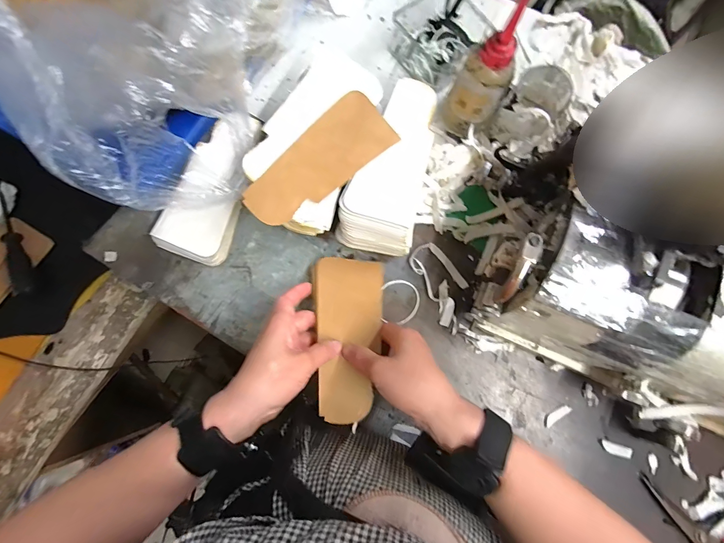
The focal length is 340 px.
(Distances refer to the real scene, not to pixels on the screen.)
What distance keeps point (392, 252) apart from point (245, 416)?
216 millimetres

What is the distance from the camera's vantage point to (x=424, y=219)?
42.3 cm

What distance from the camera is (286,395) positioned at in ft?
0.936

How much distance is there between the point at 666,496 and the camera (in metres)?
0.362

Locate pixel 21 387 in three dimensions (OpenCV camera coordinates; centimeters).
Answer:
(-42.3, 14.4, 42.6)

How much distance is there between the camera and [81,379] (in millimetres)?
456

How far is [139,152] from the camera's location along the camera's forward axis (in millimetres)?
293

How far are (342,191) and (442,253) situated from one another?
145 millimetres

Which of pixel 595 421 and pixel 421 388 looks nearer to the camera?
pixel 421 388

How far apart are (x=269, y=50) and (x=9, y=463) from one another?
1.943 feet

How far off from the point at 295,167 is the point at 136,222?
21.4 centimetres

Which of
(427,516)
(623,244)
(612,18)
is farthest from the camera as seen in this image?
(612,18)

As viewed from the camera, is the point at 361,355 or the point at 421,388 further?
the point at 361,355

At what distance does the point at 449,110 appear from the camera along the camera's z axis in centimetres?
42.2

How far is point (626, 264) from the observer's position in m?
0.278

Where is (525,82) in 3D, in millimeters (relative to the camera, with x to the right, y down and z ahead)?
(206, -240, 434)

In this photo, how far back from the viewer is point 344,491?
263 millimetres

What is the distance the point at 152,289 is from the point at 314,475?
0.279 m

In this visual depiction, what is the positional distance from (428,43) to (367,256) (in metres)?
0.297

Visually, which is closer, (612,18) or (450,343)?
(450,343)

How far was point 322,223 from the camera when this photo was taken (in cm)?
36.1

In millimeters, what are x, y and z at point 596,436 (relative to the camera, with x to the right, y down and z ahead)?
(259, 183, 379)

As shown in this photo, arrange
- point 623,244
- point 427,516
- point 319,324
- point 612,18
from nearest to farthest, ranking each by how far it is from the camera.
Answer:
point 427,516 < point 623,244 < point 319,324 < point 612,18
